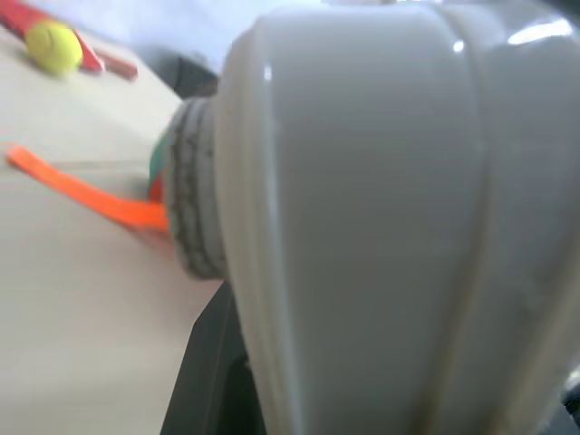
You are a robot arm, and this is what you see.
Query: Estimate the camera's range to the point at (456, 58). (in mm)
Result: 49 millimetres
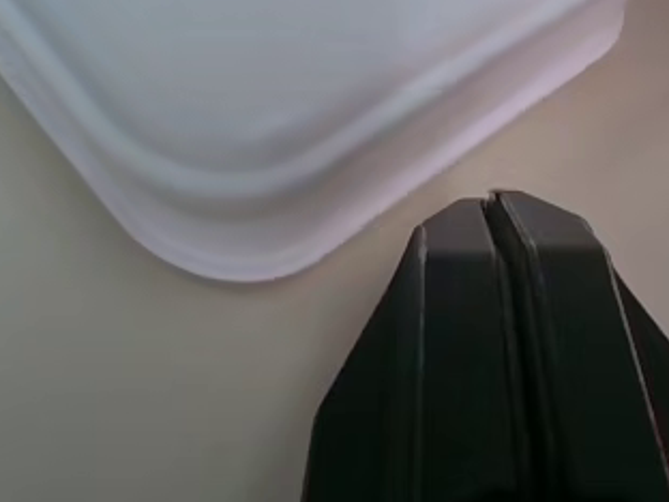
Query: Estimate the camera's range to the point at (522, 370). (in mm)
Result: 64 millimetres
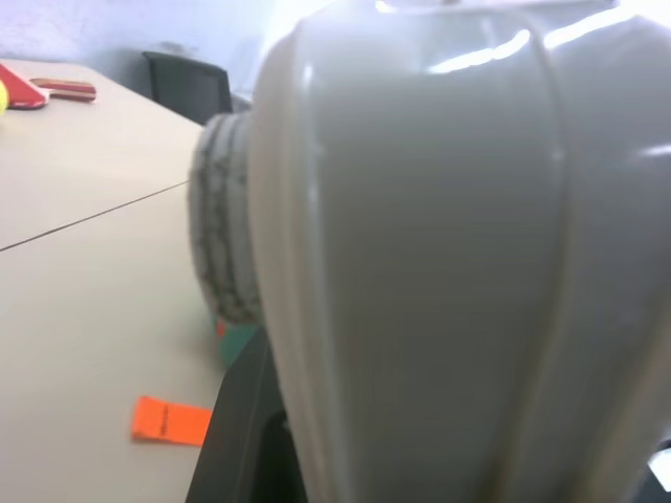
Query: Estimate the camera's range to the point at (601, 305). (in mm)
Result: 51 millimetres
